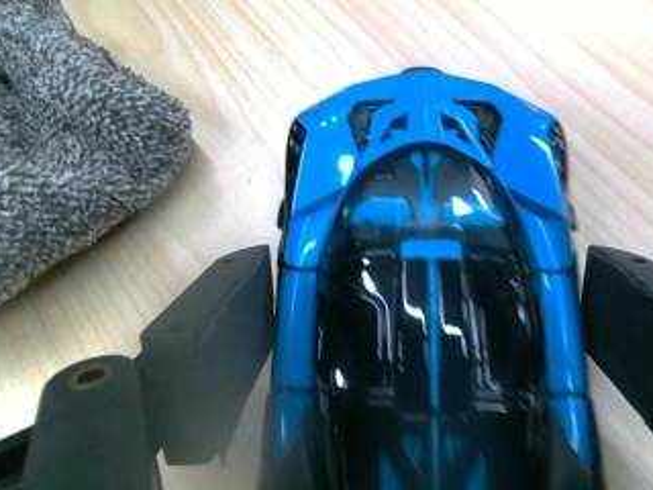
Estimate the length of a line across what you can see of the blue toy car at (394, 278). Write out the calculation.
Actual span ≈ 5.4 cm
Opposite edges: (280, 278), (576, 278)
Span in pixels = 576 − 280 = 296 px
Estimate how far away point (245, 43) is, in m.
0.15
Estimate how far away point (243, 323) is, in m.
0.07
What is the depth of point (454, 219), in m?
0.08
